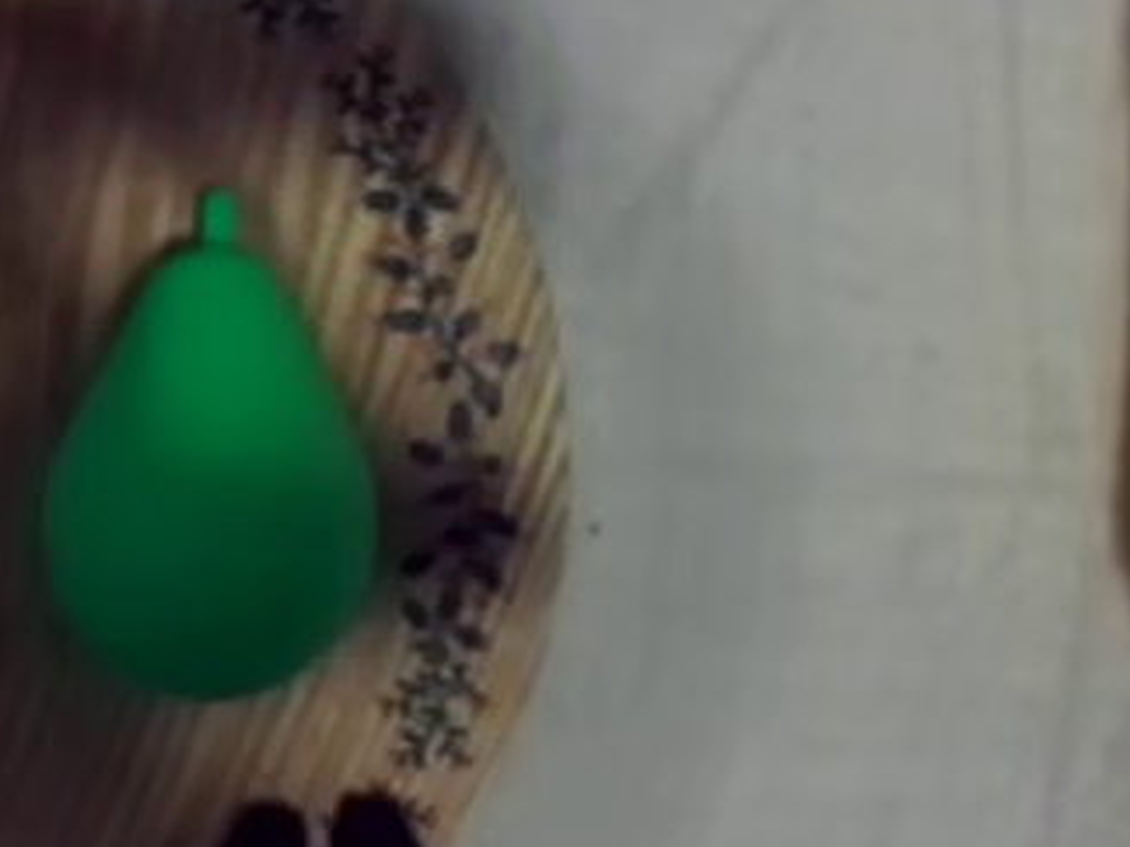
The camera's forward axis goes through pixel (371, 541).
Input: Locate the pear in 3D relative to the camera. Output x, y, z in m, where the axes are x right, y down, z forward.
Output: [-0.028, -0.004, 0.226]
